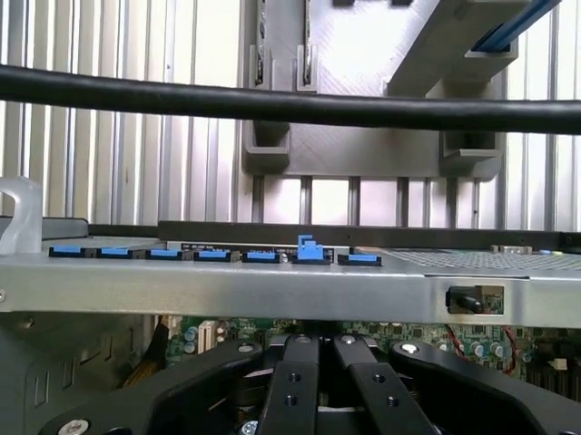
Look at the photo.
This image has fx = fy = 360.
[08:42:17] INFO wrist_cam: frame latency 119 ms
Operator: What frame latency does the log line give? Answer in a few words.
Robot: 119 ms.
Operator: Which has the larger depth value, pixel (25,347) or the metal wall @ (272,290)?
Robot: pixel (25,347)
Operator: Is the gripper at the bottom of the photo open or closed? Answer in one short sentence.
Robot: The gripper is closed, or very nearly so.
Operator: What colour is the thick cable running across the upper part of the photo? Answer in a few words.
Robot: Black.
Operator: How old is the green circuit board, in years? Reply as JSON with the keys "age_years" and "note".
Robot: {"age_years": null, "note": "The photo can't show how old the circuit board is."}
